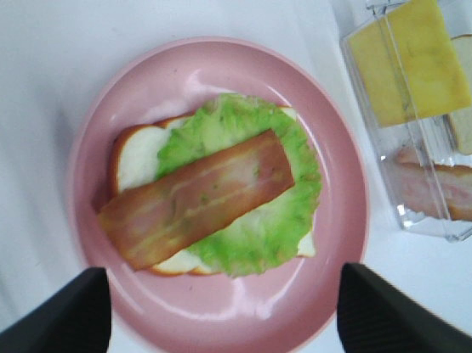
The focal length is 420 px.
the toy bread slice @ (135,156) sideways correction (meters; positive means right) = -0.048
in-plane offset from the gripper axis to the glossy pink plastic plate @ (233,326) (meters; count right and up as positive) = [0.009, -0.115]
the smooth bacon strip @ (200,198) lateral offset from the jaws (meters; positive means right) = -0.011
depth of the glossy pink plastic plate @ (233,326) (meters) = 0.280
